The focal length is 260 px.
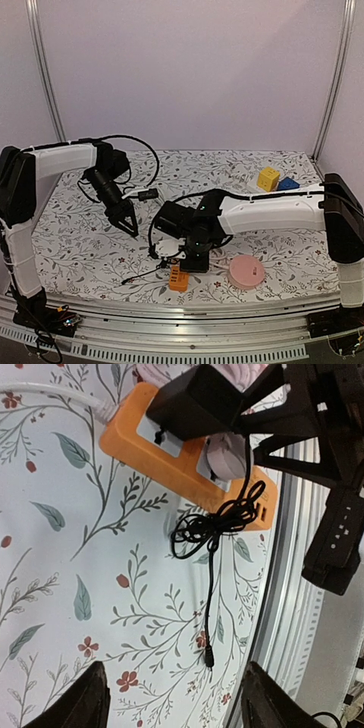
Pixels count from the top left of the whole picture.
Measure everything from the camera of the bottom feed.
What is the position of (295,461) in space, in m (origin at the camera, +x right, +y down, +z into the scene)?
(0.085, -0.062, 0.173)

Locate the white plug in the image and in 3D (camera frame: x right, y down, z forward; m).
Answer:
(226, 455), at (0.030, -0.060, 0.163)

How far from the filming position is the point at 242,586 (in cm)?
25.0

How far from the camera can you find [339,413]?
11.2 cm

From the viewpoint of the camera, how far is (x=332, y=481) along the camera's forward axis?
0.158 metres

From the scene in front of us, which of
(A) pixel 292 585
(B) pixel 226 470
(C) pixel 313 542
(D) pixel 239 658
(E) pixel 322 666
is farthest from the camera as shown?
(E) pixel 322 666

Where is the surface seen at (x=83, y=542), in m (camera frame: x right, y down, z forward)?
(-0.065, -0.002, 0.162)

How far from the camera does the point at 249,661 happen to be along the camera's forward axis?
0.268 m

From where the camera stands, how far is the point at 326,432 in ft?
0.383

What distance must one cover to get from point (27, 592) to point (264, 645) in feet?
0.855

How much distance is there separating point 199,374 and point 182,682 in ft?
0.771

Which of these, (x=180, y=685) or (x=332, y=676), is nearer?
(x=180, y=685)

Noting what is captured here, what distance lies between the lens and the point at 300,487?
1.017 ft

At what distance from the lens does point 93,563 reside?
0.547 ft

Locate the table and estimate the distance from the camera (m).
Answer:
[154, 534], 0.192 m

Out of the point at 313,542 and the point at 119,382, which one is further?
the point at 119,382

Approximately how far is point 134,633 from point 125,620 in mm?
13

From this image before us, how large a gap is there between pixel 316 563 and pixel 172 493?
0.406 ft

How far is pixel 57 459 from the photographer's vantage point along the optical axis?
0.149 metres
